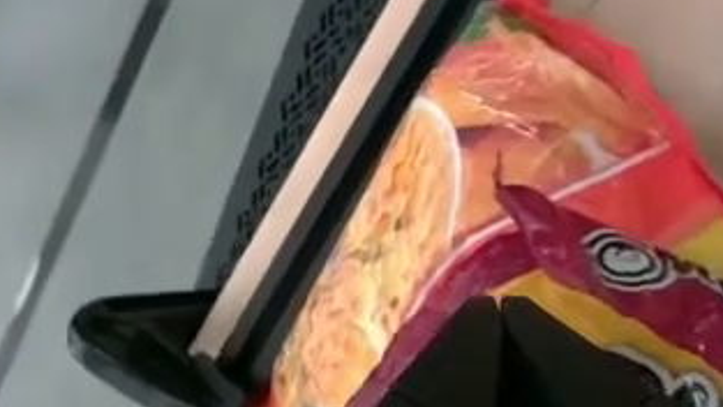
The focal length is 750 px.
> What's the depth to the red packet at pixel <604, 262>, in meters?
~0.137 meters
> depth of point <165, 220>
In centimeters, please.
~167.4 centimeters
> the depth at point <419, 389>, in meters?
~0.075 meters
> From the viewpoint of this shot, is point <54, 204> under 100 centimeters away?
No
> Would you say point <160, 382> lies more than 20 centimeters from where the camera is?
Yes
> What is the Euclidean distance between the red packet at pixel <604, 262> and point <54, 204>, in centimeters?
~199.5 centimeters
